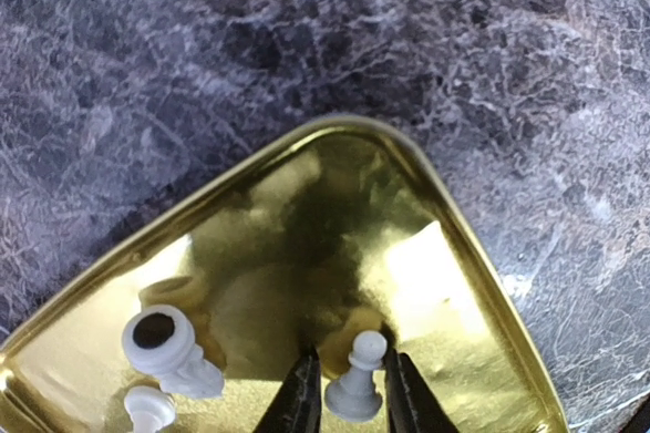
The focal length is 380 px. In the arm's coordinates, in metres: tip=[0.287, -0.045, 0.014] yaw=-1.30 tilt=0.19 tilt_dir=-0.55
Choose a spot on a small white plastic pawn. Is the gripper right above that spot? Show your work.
Small white plastic pawn: at (357, 389)
Going straight down, the gripper lands at: (353, 369)
Gap right in the image ≈ -0.001 m
Gap up in the image ≈ 0.000 m
Image right, in the arm's axes = (cos(yaw), sin(yaw)) = (cos(-1.30), sin(-1.30)) = (0.267, -0.964)
Image up, in the arm's axes = (-sin(yaw), cos(yaw)) = (0.964, 0.267)
Move = gap right · image right + gap up · image up = -0.001 · (0.267, -0.964) + 0.000 · (0.964, 0.267) = (0.000, 0.001) m
Target = tip + move = (0.287, -0.045) + (0.000, 0.001) = (0.287, -0.044) m
Length of the move = √(0.000² + 0.001²) = 0.001 m
Lined up (within 0.02 m)? 0.001 < 0.02, so yes
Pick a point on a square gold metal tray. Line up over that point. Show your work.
Square gold metal tray: at (464, 267)
Going straight down, the gripper lands at: (353, 369)
Gap right in the image ≈ 0.027 m
Gap up in the image ≈ 0.030 m
Image right, in the arm's axes = (cos(yaw), sin(yaw)) = (cos(-1.30), sin(-1.30)) = (0.267, -0.964)
Image up, in the arm's axes = (-sin(yaw), cos(yaw)) = (0.964, 0.267)
Move = gap right · image right + gap up · image up = 0.027 · (0.267, -0.964) + 0.030 · (0.964, 0.267) = (0.036, -0.018) m
Target = tip + move = (0.287, -0.045) + (0.036, -0.018) = (0.323, -0.063) m
Length of the move = √(0.036² + (-0.018)²) = 0.040 m
Lined up before the move (within 0.02 m)? 0.040 ≥ 0.02, so no
